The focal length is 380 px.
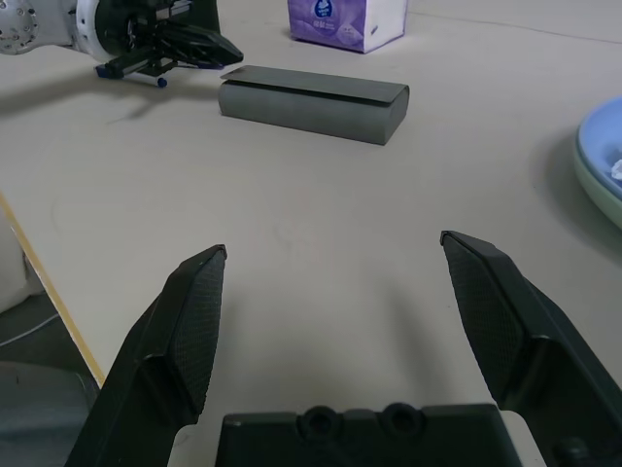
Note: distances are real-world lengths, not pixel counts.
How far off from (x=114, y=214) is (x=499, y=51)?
446 mm

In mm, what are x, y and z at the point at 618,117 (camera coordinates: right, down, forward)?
(209, -78, 253)

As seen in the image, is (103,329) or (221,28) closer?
(103,329)

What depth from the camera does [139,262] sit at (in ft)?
0.706

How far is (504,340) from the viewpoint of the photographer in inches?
3.37

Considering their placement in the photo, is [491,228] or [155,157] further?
[155,157]

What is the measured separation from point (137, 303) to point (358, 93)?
210 mm

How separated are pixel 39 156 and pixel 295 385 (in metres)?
0.289

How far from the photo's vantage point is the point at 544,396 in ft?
0.261

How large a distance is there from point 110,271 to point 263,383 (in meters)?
0.112

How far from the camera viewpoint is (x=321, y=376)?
0.160 meters

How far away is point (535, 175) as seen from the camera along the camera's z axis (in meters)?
0.259

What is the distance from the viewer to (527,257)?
0.204 meters

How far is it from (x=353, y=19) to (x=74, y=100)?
0.315 m

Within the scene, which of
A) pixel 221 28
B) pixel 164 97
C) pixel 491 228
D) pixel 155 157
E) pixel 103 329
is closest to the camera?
pixel 103 329

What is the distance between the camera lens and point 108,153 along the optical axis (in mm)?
306

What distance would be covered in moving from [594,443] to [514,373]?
0.059 feet

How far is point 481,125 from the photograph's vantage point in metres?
0.314

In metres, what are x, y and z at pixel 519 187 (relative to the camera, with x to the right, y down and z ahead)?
(0.140, -0.030, 0.250)

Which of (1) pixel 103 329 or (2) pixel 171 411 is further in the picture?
(1) pixel 103 329

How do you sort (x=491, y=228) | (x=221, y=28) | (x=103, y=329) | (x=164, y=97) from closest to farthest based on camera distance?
(x=103, y=329) < (x=491, y=228) < (x=164, y=97) < (x=221, y=28)

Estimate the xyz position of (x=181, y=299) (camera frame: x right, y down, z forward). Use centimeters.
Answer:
(-3.1, 1.6, 9.3)

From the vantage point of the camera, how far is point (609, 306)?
0.582ft
